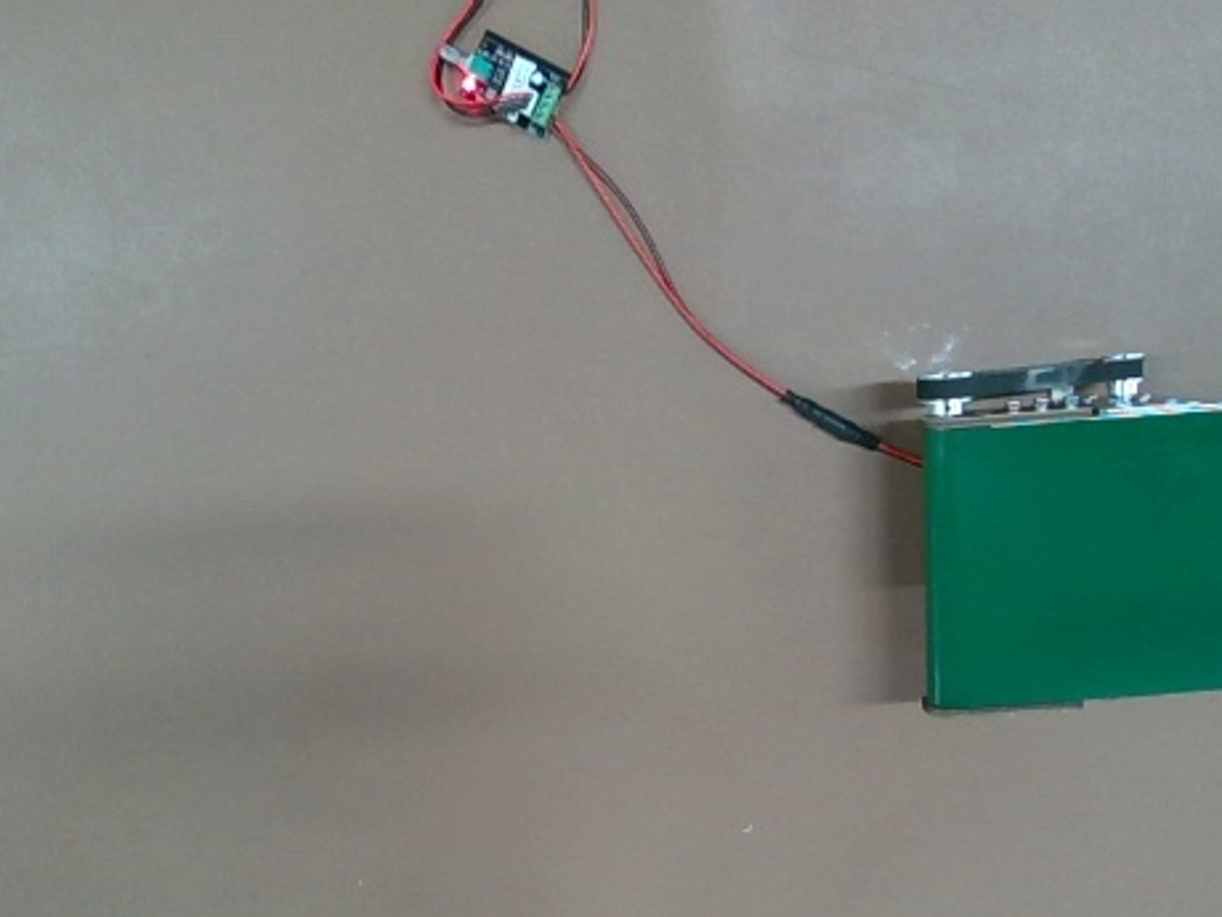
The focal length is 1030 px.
the small circuit board grasp width (centimetres)	3.3
depth at the small circuit board (centimetres)	52.6
object length the small circuit board (centimetres)	5.2
